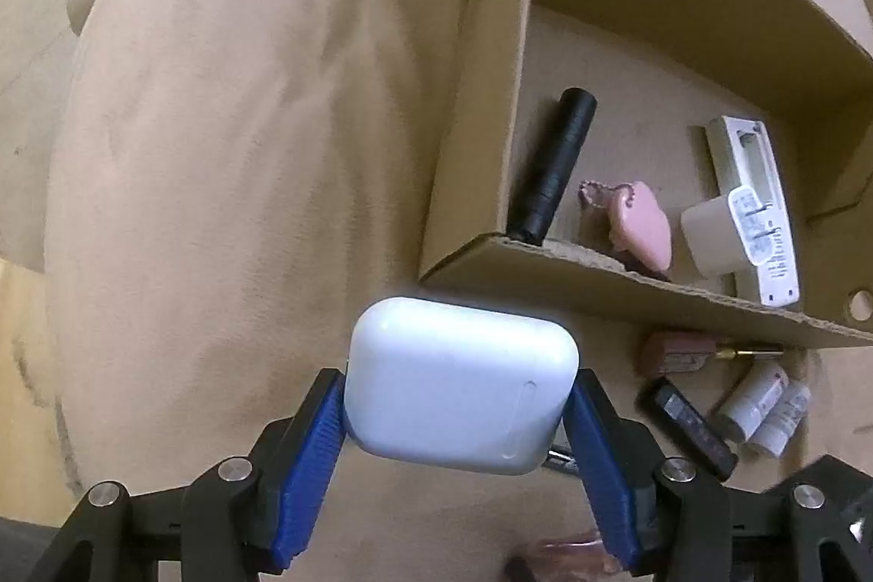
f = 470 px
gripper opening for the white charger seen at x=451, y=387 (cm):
5.1
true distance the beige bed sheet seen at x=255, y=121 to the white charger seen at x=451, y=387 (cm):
15.9
